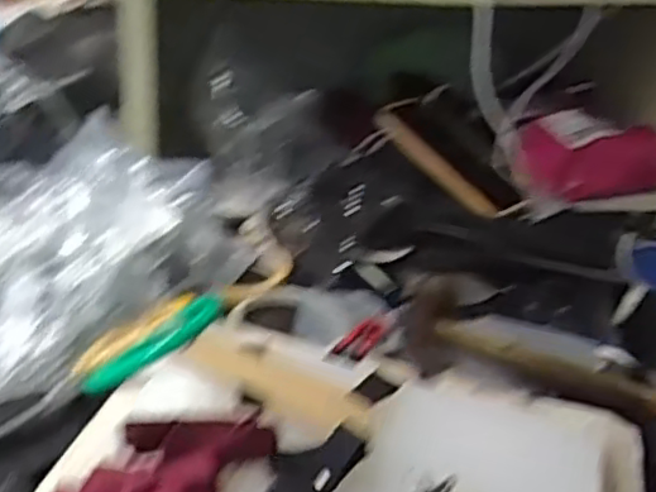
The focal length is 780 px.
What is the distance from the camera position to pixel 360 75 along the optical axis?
88.9cm

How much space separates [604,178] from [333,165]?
28.4 cm

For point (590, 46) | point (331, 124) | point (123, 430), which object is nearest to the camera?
point (123, 430)

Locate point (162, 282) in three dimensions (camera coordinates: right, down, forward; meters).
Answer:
(-0.126, 0.028, 0.583)

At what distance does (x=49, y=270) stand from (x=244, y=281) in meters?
0.16

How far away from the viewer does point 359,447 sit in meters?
0.40

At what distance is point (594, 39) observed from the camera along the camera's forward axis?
2.599 ft

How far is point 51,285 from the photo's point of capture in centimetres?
53.7

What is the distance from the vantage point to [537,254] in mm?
709

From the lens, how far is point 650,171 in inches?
32.83

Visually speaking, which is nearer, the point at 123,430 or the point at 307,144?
the point at 123,430

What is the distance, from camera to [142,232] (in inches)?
23.01

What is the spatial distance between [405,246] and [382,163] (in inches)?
4.40

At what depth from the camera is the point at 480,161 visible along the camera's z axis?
2.782 ft

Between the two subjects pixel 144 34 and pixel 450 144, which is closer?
pixel 144 34

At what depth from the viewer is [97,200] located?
0.56m

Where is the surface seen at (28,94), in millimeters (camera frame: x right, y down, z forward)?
(-241, -122, 617)

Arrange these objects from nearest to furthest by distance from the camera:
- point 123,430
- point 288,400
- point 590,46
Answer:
point 123,430 → point 288,400 → point 590,46

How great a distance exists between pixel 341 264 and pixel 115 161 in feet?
0.67

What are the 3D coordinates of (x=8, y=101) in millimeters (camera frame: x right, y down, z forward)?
(-256, -115, 611)

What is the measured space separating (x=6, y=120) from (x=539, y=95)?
0.53 meters

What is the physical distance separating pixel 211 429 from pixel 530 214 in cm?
46.0

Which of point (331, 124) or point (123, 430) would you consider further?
point (331, 124)
